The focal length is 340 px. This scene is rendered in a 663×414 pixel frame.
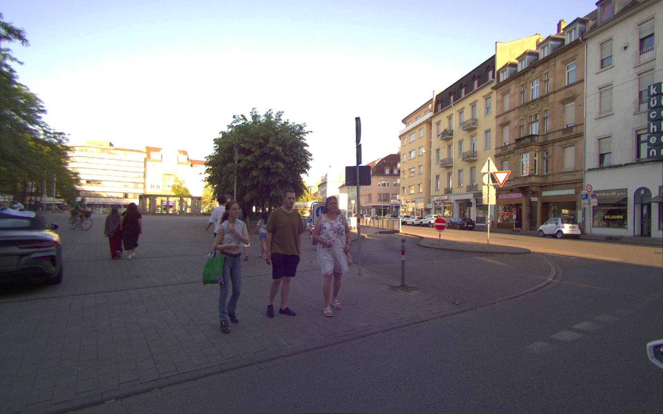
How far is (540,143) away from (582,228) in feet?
29.5

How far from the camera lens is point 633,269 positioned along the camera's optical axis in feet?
31.2

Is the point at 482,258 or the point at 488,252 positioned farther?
the point at 488,252

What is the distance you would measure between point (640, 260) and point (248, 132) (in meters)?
18.6

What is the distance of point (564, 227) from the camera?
25445mm

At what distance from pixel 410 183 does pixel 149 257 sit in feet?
195

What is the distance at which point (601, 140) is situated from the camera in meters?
27.1

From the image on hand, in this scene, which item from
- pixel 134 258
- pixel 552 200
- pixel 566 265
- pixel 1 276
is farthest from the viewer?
pixel 552 200

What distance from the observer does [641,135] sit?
80.9ft

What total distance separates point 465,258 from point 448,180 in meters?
41.6

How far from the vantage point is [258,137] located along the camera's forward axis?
19.0 m

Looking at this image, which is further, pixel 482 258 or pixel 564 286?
pixel 482 258

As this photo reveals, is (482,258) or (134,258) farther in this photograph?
(482,258)

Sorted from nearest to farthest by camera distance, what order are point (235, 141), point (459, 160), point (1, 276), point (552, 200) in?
point (1, 276), point (235, 141), point (552, 200), point (459, 160)

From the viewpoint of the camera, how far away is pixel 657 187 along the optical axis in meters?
22.9

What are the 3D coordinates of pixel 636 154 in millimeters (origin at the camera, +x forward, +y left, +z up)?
(24869, -22121, 3885)

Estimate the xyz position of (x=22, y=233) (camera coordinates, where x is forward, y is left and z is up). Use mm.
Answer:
(5806, 5321, -386)

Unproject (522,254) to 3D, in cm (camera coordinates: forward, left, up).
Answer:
(1271, -705, -163)

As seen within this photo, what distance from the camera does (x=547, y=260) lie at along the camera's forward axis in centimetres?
1161

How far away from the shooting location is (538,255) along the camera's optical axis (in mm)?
12922

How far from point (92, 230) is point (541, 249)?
810 inches

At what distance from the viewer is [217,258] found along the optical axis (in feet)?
14.6

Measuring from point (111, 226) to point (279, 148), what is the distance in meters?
9.80
